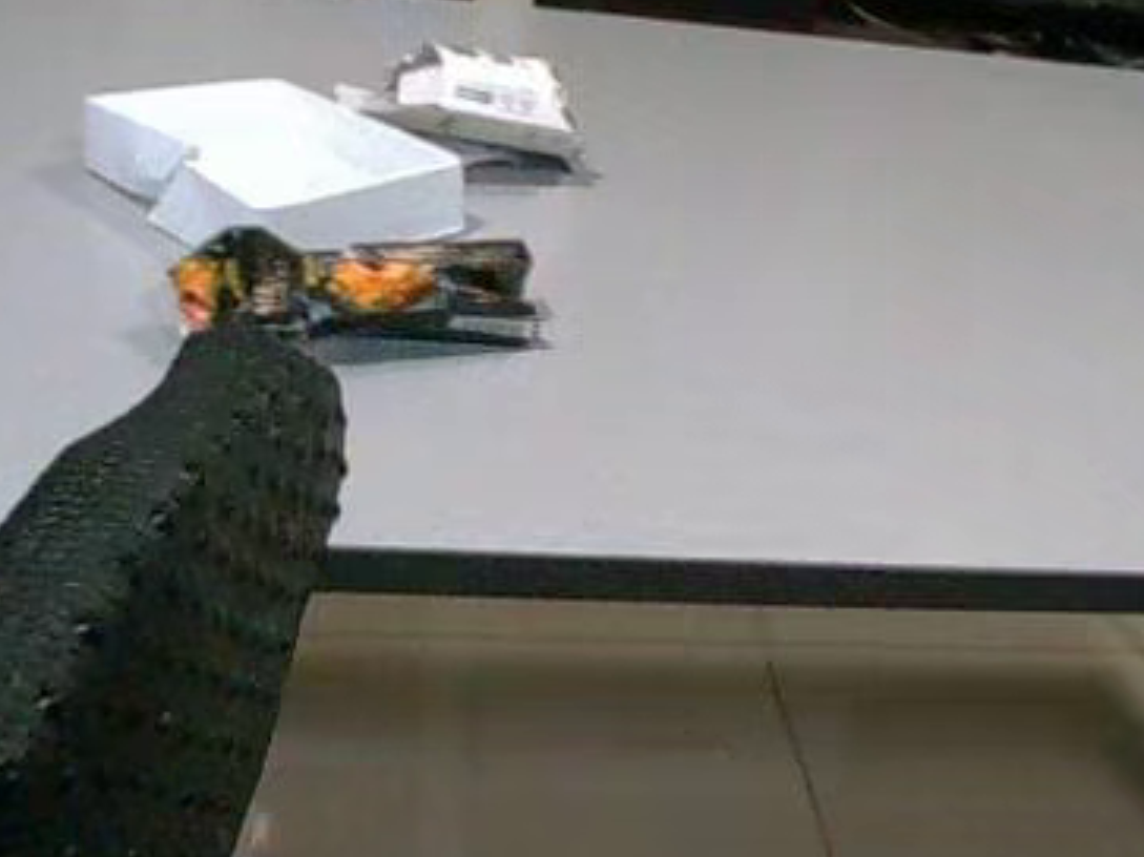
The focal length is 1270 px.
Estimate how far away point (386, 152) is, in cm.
56.5
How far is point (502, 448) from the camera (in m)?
0.390
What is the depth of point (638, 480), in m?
0.384
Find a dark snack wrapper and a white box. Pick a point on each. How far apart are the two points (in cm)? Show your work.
Dark snack wrapper: at (449, 291), depth ≈ 43.3 cm
White box: at (266, 152), depth ≈ 56.9 cm
Offset across the image ≈ 12.4 cm
Depth offset = 56.9 − 43.3 = 13.6 cm
Total distance = √(offset across the image² + depth offset²) = √(12.4² + 13.6²) = 18.4 cm
